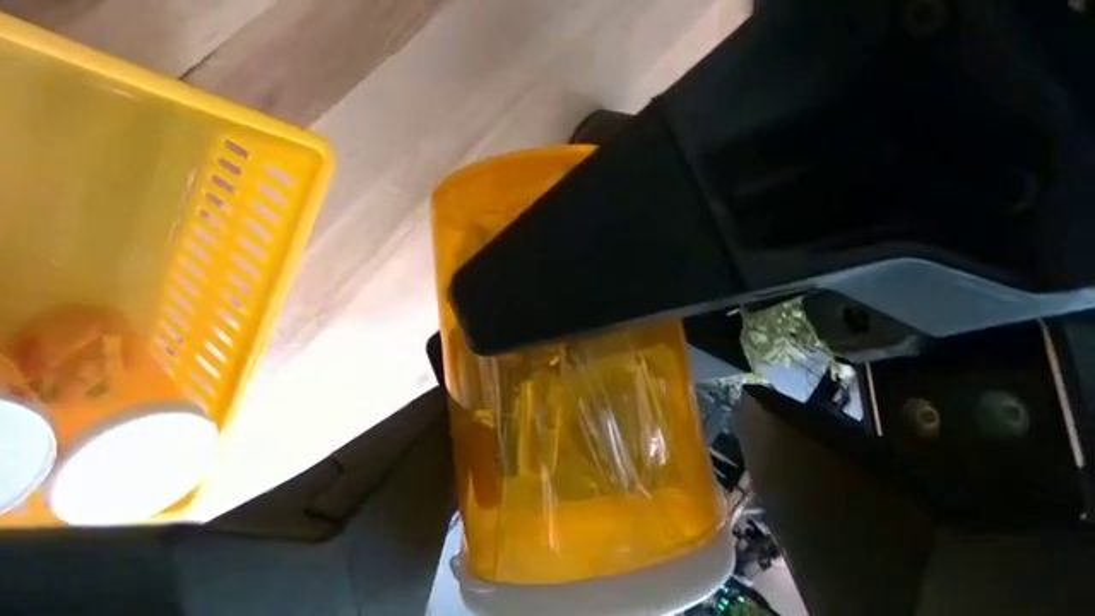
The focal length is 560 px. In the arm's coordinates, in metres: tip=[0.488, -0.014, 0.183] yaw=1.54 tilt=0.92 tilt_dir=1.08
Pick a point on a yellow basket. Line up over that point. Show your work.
Yellow basket: pixel (165, 185)
Spot straight below the gripper: (211, 147)
Error right in the image ≈ -0.017 m
Error up in the image ≈ -0.013 m
Image right, in the arm's axes = (cos(yaw), sin(yaw)) = (cos(1.54), sin(1.54)) = (0.031, 1.000)
Image up, in the arm's axes = (-sin(yaw), cos(yaw)) = (-1.000, 0.031)
Move = error right × image right + error up × image up = -0.017 × (0.031, 1.000) + (-0.013) × (-1.000, 0.031) = (0.012, -0.017) m
New position = tip + move = (0.488, -0.014) + (0.012, -0.017) = (0.500, -0.031) m
Distance to move = √(0.012² + (-0.017)²) = 0.021 m
Lined up before the move (within 0.02 m)? 0.021 ≥ 0.02, so no
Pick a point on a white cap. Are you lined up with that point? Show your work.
White cap: pixel (139, 462)
Spot straight below the gripper: (211, 147)
Error right in the image ≈ -0.071 m
Error up in the image ≈ -0.063 m
Image right, in the arm's axes = (cos(yaw), sin(yaw)) = (cos(1.54), sin(1.54)) = (0.031, 1.000)
Image up, in the arm's axes = (-sin(yaw), cos(yaw)) = (-1.000, 0.031)
Move = error right × image right + error up × image up = -0.071 × (0.031, 1.000) + (-0.063) × (-1.000, 0.031) = (0.061, -0.073) m
New position = tip + move = (0.488, -0.014) + (0.061, -0.073) = (0.549, -0.087) m
Distance to move = √(0.061² + (-0.073)²) = 0.095 m
Lined up (within 0.02 m)? 0.095 ≥ 0.02, so no
